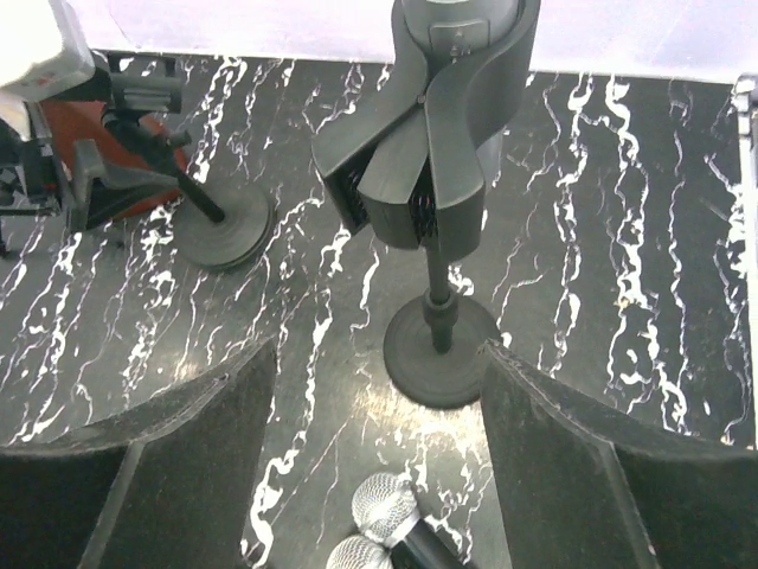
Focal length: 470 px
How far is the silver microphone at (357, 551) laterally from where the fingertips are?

1.6 cm to the left

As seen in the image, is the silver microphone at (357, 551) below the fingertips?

yes

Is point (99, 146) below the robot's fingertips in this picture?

no

